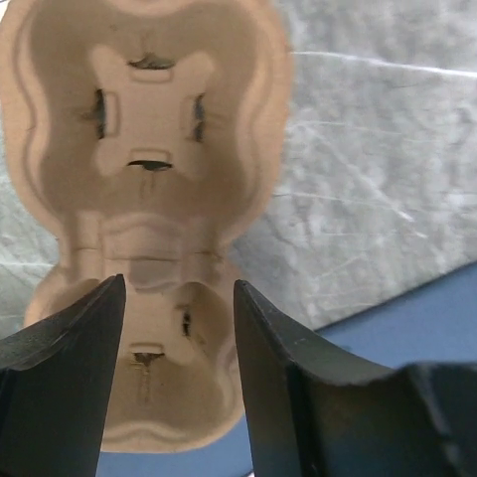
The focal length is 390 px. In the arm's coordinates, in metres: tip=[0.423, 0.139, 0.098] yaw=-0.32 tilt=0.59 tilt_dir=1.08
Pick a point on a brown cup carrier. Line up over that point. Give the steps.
Brown cup carrier: pixel (145, 106)
Spot straight below the gripper: (176, 278)
Offset right in the image ≈ -0.011 m
Offset up in the image ≈ 0.066 m
Image right, in the arm's axes = (cos(yaw), sin(yaw)) = (cos(-0.32), sin(-0.32)) = (0.949, -0.315)
Image up, in the arm's axes = (-sin(yaw), cos(yaw)) = (0.315, 0.949)
Move = offset right * image right + offset up * image up = -0.011 * (0.949, -0.315) + 0.066 * (0.315, 0.949) = (0.010, 0.066) m
New position = tip + move = (0.423, 0.139) + (0.010, 0.066) = (0.433, 0.205) m
Distance to move = sqrt(0.010^2 + 0.066^2) = 0.067 m
Lined up before the move (within 0.02 m)? 0.067 >= 0.02, so no
